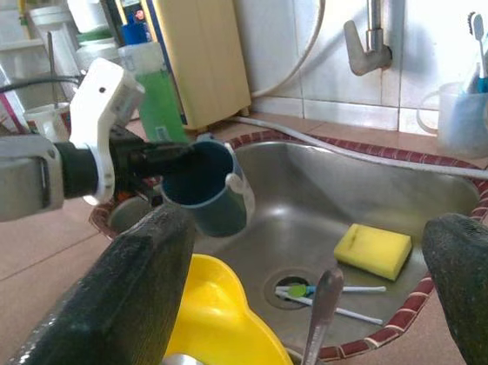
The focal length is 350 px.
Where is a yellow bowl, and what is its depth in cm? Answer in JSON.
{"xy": [217, 329], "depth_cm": 17.4}
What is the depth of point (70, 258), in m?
0.360
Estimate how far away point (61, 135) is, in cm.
60.7
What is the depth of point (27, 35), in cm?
90.8
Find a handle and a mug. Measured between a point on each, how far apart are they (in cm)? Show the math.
Handle: pixel (424, 126), depth ≈ 50.3 cm
Mug: pixel (224, 203), depth ≈ 34.3 cm
Difference across the image ≈ 28.6 cm
Depth difference = 50.3 − 34.3 = 16.0 cm
Straight-line distance = √(difference across the image² + depth difference²) = √(28.6² + 16.0²) = 32.8 cm
